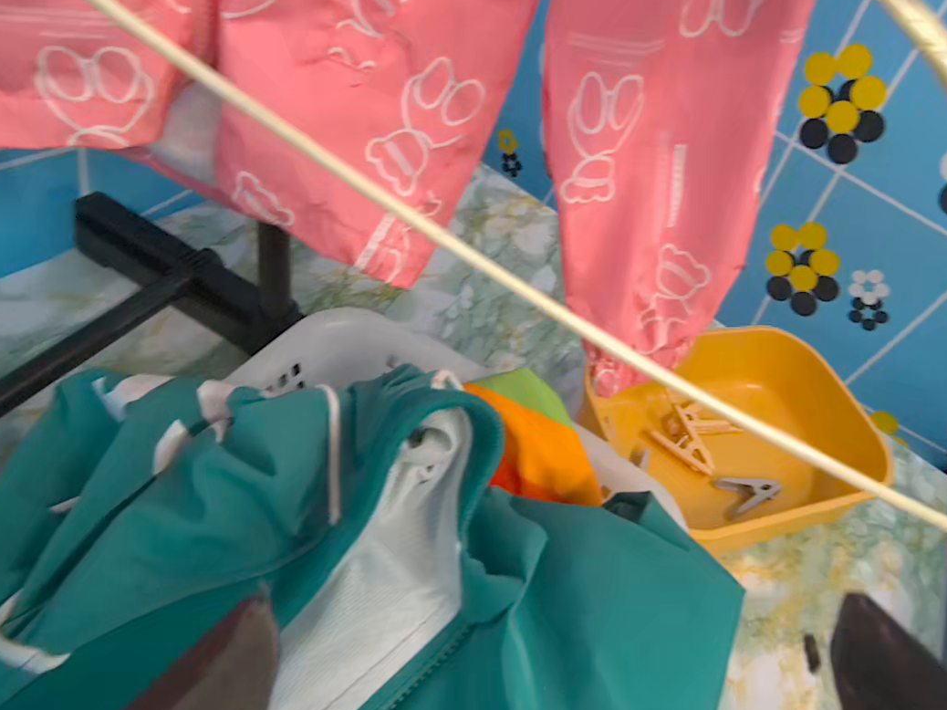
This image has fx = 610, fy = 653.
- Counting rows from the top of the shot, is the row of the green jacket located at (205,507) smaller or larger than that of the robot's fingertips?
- Smaller
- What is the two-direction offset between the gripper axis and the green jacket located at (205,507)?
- Left 0.127 m, then down 0.087 m
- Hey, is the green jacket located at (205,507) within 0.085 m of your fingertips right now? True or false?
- False
